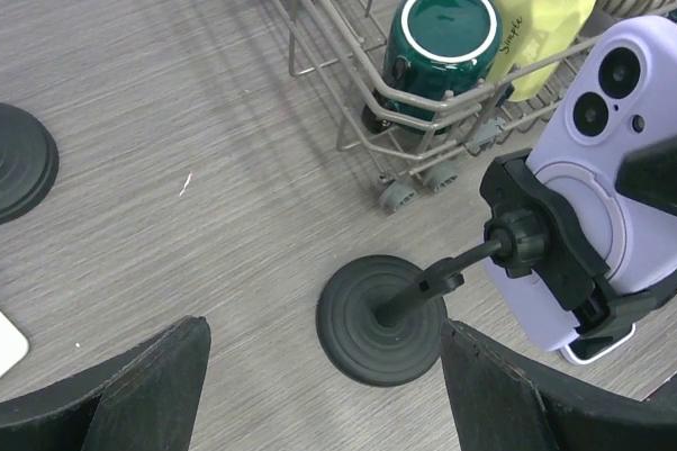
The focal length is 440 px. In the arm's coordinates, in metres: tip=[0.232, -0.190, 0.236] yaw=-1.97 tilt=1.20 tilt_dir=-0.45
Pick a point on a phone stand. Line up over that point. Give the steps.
Phone stand: pixel (14, 149)
Going straight down, the gripper lands at: (293, 379)
Gap right in the image: about -0.234 m
Gap up in the image: about 0.181 m
Image right, in the arm's axes = (cos(yaw), sin(yaw)) = (cos(-1.97), sin(-1.97)) = (-0.389, -0.921)
Image up, in the arm's axes = (-sin(yaw), cos(yaw)) = (0.921, -0.389)
Move = gap right * image right + gap up * image up = -0.234 * (-0.389, -0.921) + 0.181 * (0.921, -0.389) = (0.258, 0.145) m
Target = tip + move = (0.232, -0.190) + (0.258, 0.145) = (0.490, -0.045) m
Distance to move = sqrt(0.258^2 + 0.145^2) = 0.296 m
Lined up before moving (within 0.02 m)? 0.296 >= 0.02, so no
